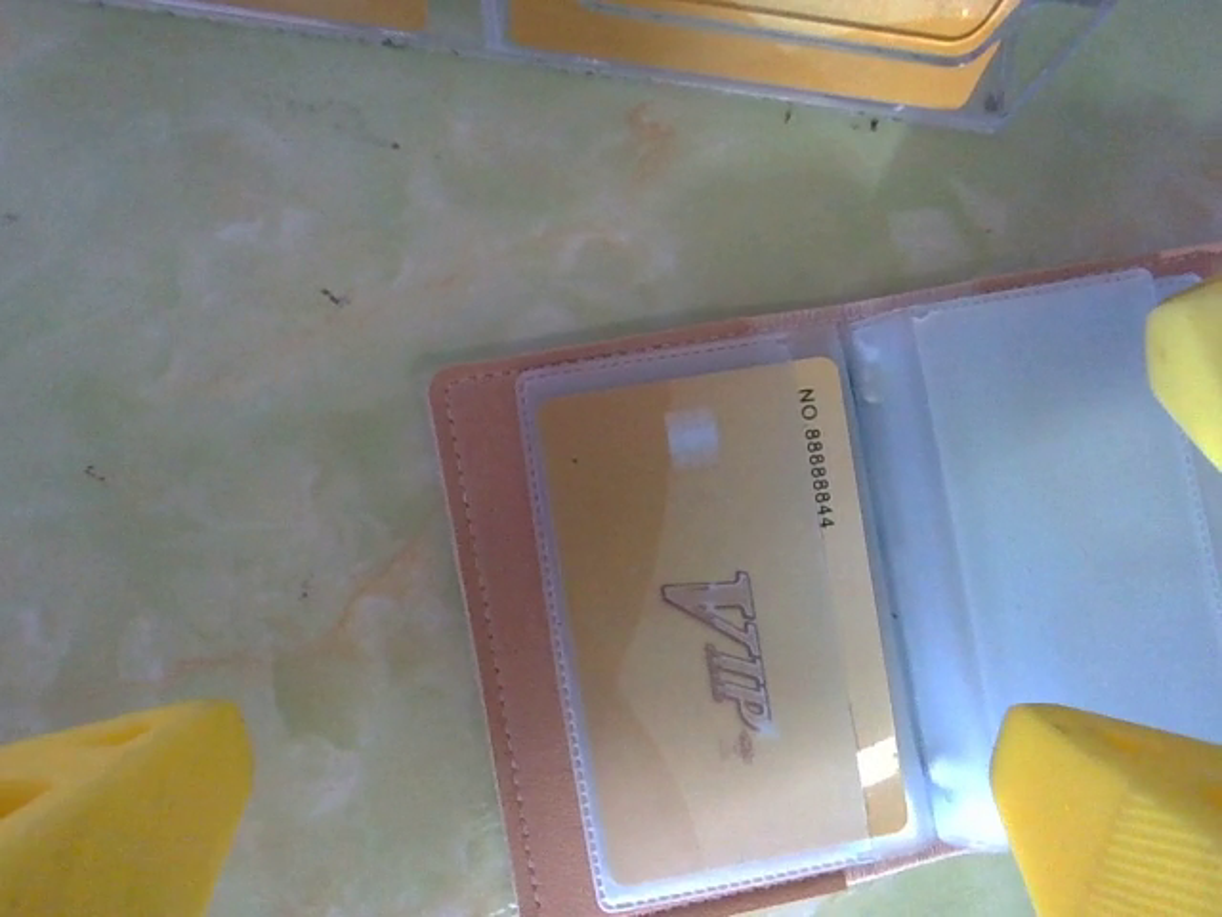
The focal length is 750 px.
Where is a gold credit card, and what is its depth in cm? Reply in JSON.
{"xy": [728, 673], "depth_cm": 13.4}
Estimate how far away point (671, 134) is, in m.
0.141
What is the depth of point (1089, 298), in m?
0.132
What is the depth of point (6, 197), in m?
0.134
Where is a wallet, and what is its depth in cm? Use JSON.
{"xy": [778, 553], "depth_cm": 13.6}
